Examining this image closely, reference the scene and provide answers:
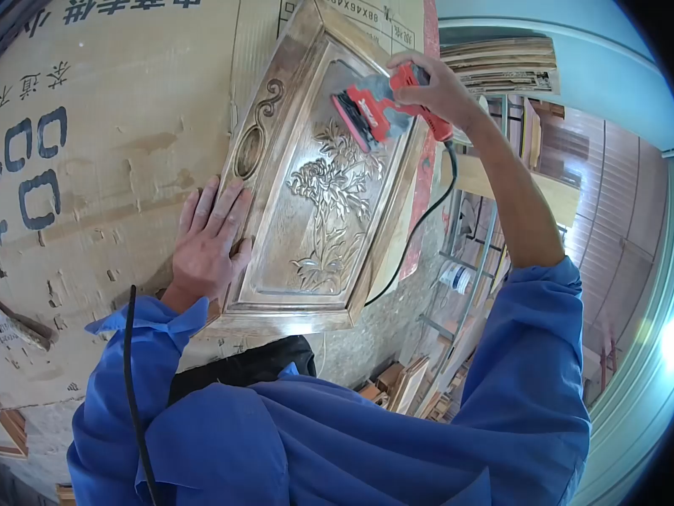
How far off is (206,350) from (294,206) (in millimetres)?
293

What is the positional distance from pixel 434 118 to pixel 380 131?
81 millimetres

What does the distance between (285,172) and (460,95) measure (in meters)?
0.266

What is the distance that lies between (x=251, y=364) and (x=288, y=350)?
112 millimetres

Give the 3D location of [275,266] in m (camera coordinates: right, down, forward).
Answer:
(-0.099, 0.023, 0.409)

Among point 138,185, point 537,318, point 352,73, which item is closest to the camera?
point 537,318

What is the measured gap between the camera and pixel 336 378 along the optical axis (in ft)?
7.738

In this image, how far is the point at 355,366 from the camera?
2477 mm

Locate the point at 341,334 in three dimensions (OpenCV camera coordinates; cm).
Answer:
(3.9, 64.3, 199.8)

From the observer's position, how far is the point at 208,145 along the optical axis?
28.4 cm

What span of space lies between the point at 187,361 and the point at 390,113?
1.676 ft

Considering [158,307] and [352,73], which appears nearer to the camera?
[158,307]

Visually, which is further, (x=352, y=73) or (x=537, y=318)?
(x=352, y=73)

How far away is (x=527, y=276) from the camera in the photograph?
240 millimetres

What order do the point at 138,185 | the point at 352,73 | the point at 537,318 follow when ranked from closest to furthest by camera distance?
1. the point at 537,318
2. the point at 138,185
3. the point at 352,73

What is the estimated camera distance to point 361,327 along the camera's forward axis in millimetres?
2180

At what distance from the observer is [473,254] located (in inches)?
150.13

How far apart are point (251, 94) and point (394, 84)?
0.636 ft

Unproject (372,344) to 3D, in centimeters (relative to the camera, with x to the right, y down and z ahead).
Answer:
(37.4, 92.2, 250.5)

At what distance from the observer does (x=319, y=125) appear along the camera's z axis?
1.188 ft

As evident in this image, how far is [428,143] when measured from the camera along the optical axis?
2.044 ft

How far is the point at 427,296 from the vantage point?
289.9cm
